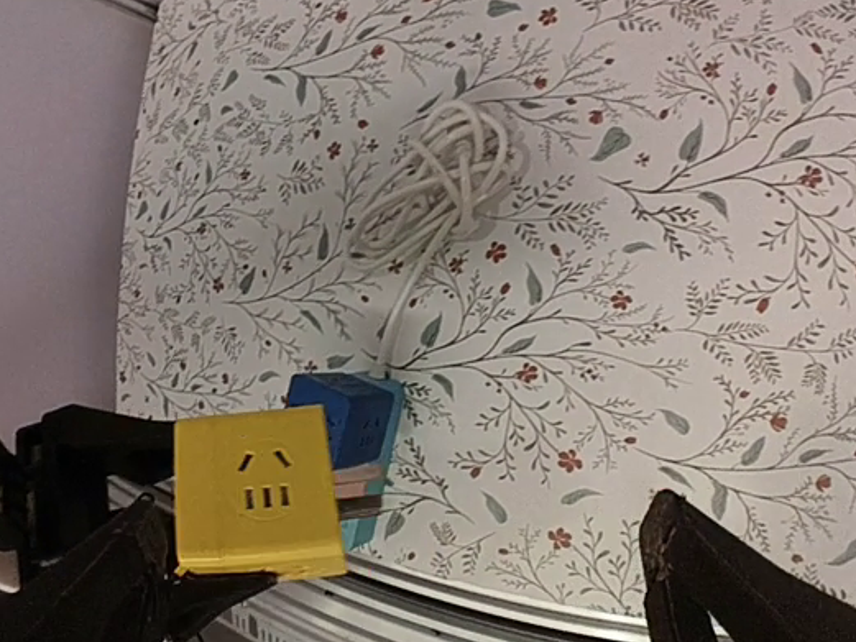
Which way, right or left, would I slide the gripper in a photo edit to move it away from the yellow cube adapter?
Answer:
right
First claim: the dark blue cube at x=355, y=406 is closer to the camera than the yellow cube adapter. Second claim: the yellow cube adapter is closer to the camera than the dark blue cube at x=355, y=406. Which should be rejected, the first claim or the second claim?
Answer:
the first claim
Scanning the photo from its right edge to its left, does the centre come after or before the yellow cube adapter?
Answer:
before
